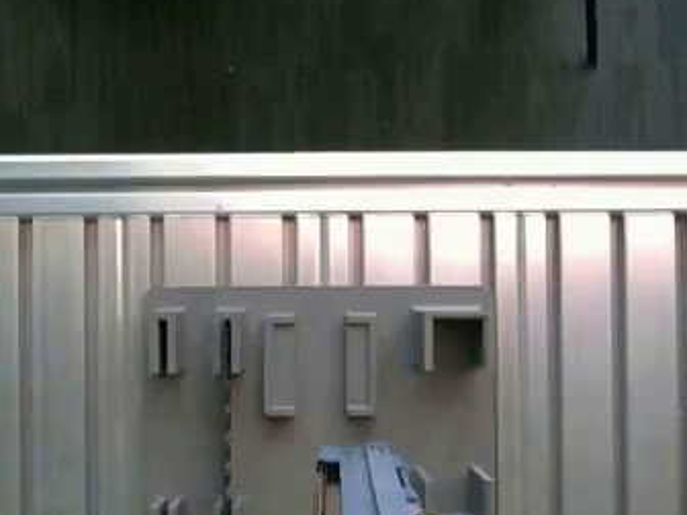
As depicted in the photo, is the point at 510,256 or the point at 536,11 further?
the point at 536,11

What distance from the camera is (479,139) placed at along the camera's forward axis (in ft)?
4.379

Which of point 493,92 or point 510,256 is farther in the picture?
point 493,92

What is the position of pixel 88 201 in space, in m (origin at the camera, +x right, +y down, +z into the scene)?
(-0.152, -0.033, 0.481)

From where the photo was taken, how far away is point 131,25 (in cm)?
132.5

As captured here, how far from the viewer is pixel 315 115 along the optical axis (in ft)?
4.356

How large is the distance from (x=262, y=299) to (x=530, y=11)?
1.038 meters

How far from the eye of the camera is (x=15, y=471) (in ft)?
1.543

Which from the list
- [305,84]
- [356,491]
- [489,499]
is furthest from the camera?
[305,84]

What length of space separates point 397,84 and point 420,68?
0.046 m

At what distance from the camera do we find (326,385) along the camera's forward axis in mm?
471

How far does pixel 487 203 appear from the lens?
493mm

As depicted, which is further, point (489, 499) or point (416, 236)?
point (416, 236)

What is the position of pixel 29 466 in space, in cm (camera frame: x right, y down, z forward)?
(-18.6, 12.4, 47.1)

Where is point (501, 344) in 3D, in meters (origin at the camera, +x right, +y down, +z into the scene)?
(0.095, 0.052, 0.488)

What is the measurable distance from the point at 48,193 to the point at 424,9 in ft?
3.231

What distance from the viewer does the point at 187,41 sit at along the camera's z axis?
132.7cm

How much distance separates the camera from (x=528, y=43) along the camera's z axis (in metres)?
1.347

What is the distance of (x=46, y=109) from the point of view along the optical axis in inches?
51.61

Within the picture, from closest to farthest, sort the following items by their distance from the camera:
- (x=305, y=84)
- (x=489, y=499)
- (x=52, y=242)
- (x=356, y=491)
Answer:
(x=356, y=491)
(x=489, y=499)
(x=52, y=242)
(x=305, y=84)

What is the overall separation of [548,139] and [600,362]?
0.904 meters

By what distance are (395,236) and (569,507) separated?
19.5 centimetres

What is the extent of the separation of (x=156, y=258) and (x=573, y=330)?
0.836 ft
